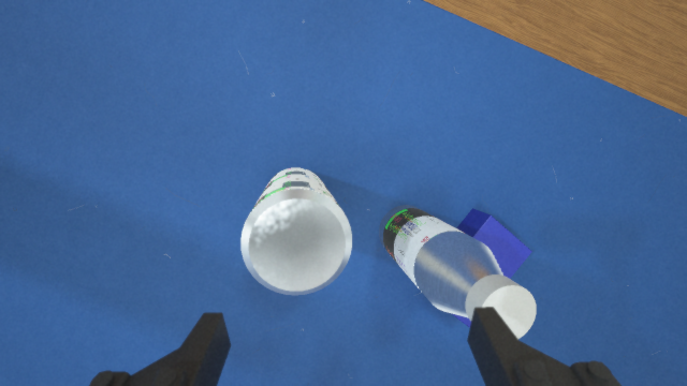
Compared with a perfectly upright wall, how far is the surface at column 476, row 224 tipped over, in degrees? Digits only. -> 1
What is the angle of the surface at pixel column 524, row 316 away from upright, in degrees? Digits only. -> 90
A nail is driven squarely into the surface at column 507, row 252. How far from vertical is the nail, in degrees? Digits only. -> 0
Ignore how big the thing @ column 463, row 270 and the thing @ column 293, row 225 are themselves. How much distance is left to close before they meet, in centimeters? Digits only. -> 5.4
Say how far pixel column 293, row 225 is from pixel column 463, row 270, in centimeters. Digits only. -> 9.6
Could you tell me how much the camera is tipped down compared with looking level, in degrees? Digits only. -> 78
